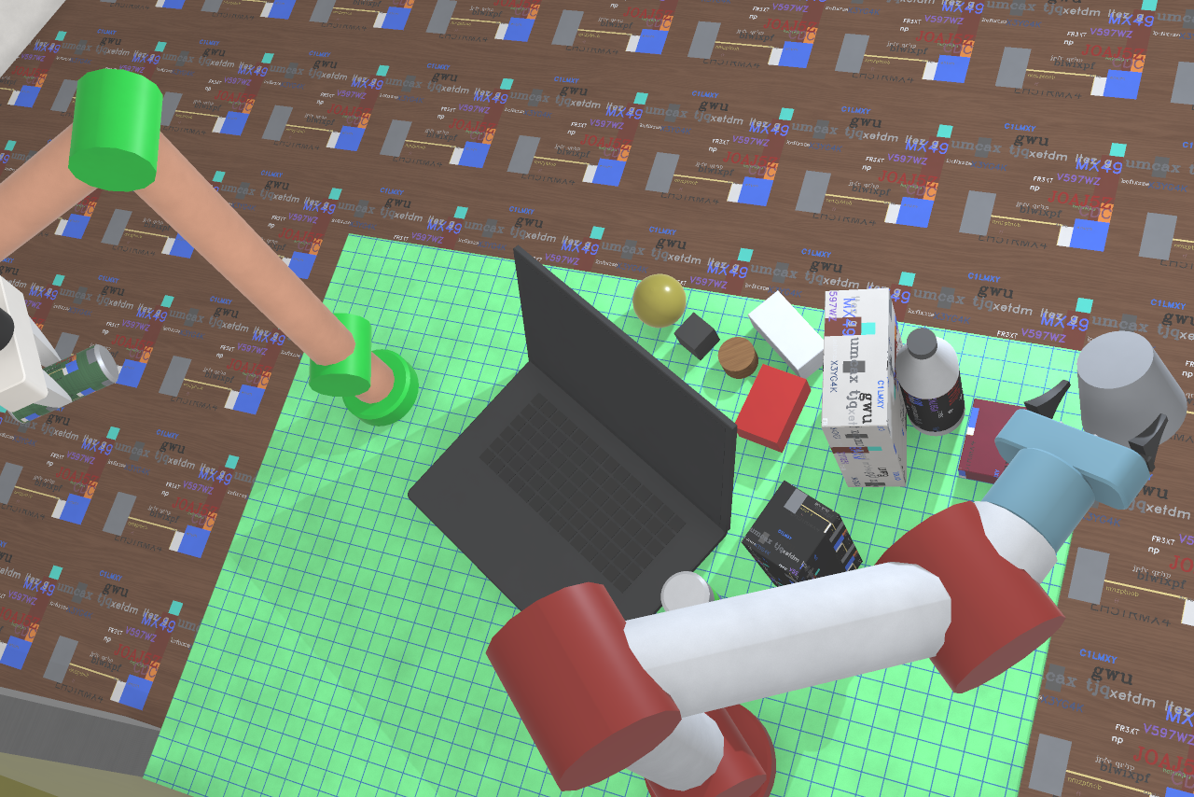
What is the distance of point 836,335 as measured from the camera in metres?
1.425

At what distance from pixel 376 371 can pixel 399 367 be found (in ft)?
0.184

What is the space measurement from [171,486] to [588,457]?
1422 mm

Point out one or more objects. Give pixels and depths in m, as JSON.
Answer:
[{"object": "block", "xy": [772, 408], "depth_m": 1.605}]

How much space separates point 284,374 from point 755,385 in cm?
146.0

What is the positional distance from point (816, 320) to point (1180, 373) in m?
0.942

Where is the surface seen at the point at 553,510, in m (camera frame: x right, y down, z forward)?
(-0.053, 0.135, 1.669)

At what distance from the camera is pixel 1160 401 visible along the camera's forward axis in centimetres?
117.7

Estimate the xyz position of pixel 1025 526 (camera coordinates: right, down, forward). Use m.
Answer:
(0.351, 0.105, 1.127)

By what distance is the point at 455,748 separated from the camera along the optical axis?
1613mm

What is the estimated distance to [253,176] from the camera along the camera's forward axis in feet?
9.949

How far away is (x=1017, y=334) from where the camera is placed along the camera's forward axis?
239.5 centimetres

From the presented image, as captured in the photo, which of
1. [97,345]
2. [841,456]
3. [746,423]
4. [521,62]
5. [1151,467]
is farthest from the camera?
[521,62]

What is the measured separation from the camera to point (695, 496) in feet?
5.248

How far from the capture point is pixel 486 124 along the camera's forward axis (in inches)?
113.94

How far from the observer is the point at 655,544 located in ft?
5.296

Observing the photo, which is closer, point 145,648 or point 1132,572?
point 1132,572

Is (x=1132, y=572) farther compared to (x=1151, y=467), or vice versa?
(x=1132, y=572)
